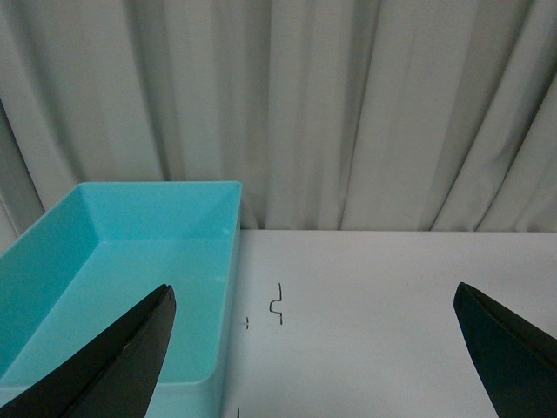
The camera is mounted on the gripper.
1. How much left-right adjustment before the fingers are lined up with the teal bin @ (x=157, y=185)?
Approximately 183mm left.
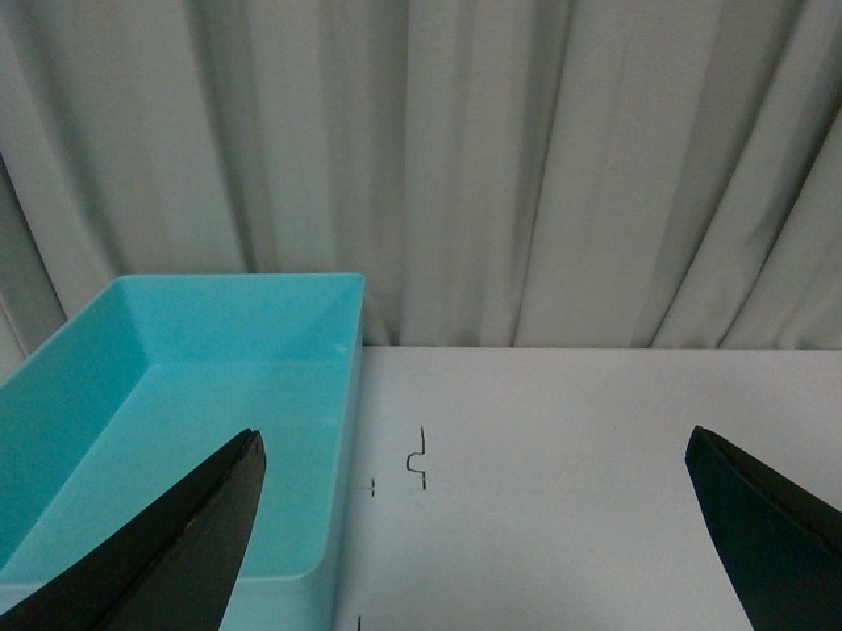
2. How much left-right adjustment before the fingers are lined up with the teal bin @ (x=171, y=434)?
Approximately 229mm left.
